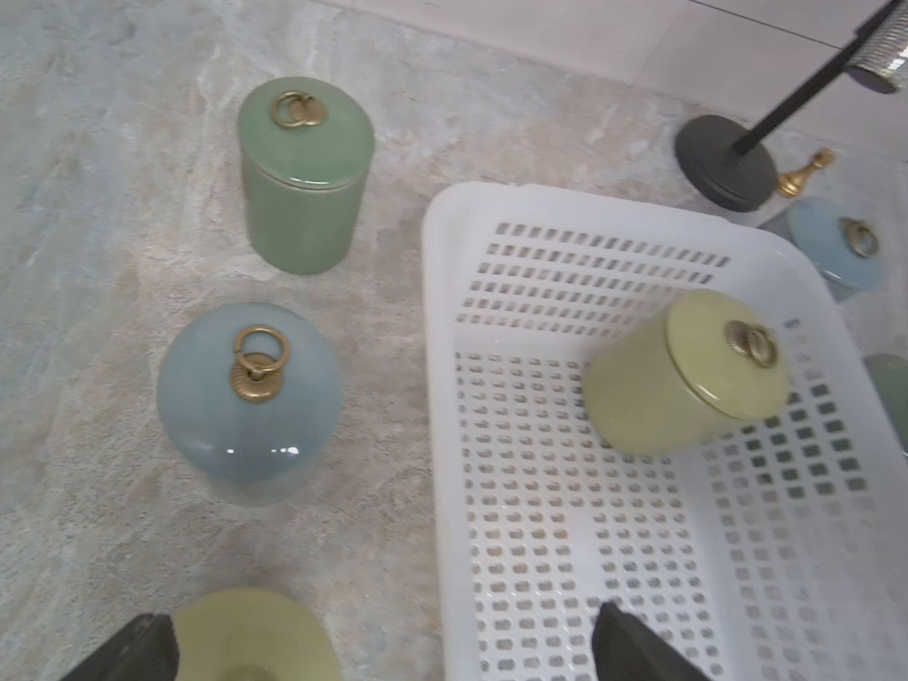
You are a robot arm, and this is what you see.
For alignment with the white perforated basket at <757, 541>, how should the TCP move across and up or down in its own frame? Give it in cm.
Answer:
right by 23.4, down by 13.7
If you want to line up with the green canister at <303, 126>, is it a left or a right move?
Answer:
left
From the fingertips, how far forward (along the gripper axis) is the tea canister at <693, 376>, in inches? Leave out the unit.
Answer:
5.9
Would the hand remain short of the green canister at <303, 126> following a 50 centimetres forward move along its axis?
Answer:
no
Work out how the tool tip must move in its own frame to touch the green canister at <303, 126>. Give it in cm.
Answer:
left by 4.8, up by 8.4, forward by 21.8
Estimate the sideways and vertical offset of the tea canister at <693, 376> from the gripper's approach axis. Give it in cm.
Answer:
right by 16.1, down by 2.7
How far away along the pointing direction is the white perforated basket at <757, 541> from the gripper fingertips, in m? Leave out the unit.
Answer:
0.149
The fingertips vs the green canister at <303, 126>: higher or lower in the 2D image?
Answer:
lower
